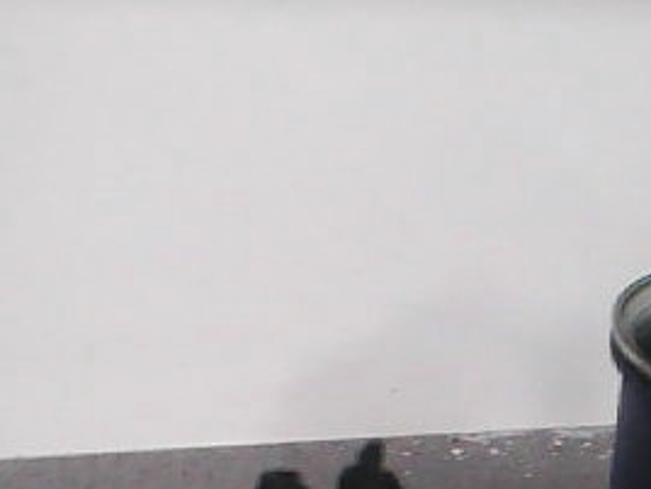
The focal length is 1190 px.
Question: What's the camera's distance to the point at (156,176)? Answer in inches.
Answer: 22.4

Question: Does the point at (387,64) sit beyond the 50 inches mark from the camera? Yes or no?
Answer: no

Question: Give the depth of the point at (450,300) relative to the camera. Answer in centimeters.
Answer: 61.6

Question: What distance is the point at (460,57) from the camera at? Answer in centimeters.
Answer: 57.9

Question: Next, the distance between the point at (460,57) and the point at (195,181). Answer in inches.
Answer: 5.6

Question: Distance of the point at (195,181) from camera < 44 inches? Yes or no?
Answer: yes

